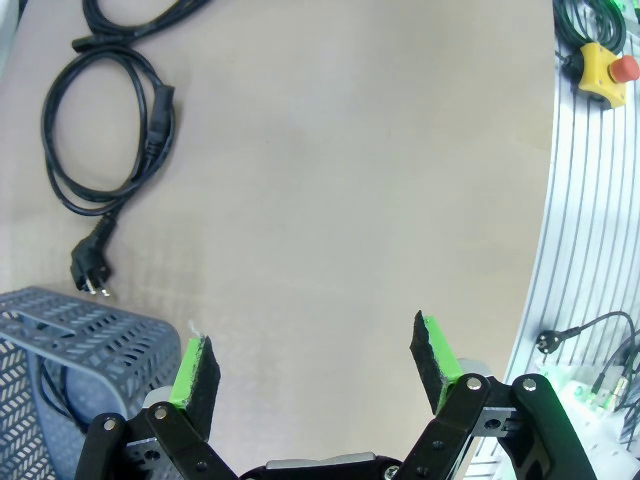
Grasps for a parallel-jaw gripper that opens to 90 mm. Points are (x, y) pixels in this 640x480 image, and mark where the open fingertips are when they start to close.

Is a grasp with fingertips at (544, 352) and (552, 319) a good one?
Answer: Yes

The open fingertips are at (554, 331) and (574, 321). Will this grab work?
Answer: No

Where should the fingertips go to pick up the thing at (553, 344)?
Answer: [[563, 344], [566, 308]]

